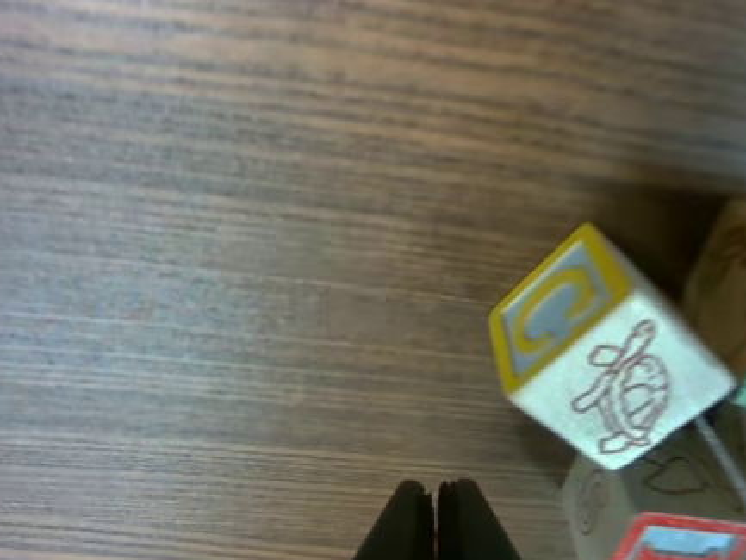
**Question:** narrower than 8 centimetres, the yellow-faced cube at (610, 373)?
**Answer:** yes

**Question:** Find the distance between the yellow-faced cube at (610, 373) and the camera. Roughly is fine. Say it as you would aloud.
**Answer:** ten centimetres

